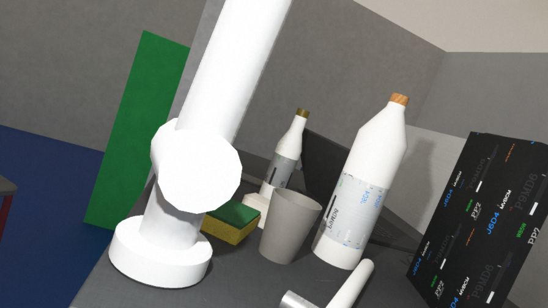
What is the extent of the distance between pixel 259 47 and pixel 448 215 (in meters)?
0.47

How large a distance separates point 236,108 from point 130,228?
0.602ft

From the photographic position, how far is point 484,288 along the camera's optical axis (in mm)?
535

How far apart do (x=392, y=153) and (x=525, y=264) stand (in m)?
0.48

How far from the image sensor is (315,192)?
3.535 ft

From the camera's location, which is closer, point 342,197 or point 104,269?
point 104,269

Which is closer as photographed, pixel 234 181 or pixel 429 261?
pixel 234 181

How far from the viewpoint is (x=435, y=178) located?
120.1cm

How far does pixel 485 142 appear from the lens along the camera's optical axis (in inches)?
24.75

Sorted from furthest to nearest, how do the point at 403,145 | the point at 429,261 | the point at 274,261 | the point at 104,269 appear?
1. the point at 429,261
2. the point at 403,145
3. the point at 274,261
4. the point at 104,269

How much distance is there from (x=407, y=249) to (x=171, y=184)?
27.53 inches

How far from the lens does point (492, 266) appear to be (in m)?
0.53

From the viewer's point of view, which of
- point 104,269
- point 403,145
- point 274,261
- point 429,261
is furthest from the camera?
point 429,261

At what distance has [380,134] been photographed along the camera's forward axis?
2.009 ft

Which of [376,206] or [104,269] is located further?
[376,206]

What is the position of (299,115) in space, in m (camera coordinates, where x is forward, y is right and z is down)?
(0.862, 0.060, -0.088)

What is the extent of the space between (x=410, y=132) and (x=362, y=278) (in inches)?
38.75

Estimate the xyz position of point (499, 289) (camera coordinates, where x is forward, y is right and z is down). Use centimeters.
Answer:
(53.5, 32.3, 19.5)

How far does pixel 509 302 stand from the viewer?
2.650ft

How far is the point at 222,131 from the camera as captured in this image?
1.300 ft

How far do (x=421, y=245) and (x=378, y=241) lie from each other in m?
0.16

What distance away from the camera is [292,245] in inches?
22.02

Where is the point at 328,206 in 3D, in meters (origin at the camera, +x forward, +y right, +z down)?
(0.667, 0.098, 0.094)
